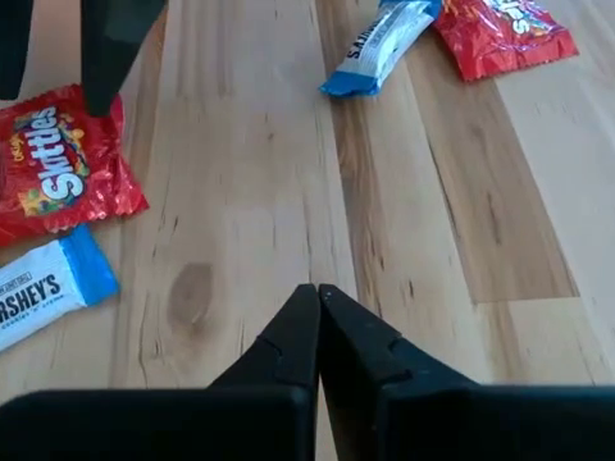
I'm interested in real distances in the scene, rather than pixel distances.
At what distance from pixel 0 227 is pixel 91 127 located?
0.192 ft

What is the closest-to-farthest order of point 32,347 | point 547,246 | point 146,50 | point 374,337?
1. point 374,337
2. point 32,347
3. point 547,246
4. point 146,50

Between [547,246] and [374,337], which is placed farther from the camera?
[547,246]

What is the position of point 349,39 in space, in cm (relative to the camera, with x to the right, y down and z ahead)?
(2.3, -10.7, 23.4)

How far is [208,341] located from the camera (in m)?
0.154

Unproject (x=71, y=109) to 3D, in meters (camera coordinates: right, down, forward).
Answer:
(-0.112, -0.057, 0.189)

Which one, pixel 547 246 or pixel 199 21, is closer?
pixel 547 246

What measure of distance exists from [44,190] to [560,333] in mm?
213

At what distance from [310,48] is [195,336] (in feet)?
0.541

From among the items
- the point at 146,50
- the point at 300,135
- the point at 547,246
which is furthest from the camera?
the point at 146,50

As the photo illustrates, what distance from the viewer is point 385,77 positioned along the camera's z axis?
0.220 m

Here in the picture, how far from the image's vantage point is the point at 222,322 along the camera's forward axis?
0.157 meters

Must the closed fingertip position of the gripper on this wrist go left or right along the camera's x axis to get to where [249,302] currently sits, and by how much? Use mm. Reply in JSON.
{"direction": "left", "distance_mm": 27}

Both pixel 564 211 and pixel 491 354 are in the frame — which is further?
pixel 564 211

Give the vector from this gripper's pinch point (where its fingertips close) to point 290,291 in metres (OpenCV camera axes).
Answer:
(-0.011, 0.005, 0.055)

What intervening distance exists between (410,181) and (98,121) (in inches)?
5.81

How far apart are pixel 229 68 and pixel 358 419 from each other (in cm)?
19.8

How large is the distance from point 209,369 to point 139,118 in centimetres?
12.8

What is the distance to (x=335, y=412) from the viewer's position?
0.085 m

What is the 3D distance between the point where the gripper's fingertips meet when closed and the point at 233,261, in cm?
6.9

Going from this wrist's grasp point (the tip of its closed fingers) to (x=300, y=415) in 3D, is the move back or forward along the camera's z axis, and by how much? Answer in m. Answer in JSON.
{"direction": "back", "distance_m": 0.075}

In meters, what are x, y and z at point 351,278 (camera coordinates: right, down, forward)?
(0.017, 0.019, 0.168)

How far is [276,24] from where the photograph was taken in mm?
237

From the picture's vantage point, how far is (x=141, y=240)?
0.172 m

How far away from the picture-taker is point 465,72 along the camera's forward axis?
219 millimetres

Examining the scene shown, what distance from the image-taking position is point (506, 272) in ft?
0.567

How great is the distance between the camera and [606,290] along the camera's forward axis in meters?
0.171
